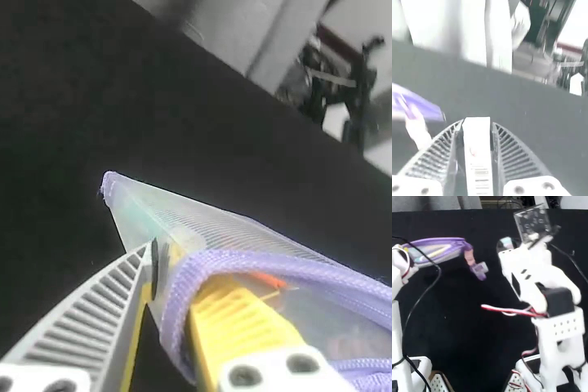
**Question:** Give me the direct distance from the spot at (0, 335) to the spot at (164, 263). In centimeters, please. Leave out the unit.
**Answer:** 21.1

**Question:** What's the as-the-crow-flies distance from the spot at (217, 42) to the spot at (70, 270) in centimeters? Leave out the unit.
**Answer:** 46.5

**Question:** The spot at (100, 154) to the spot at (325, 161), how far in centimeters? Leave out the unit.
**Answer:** 28.2

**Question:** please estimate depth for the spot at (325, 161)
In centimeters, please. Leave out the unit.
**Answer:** 47.3

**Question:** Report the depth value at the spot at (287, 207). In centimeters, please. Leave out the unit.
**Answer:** 42.5

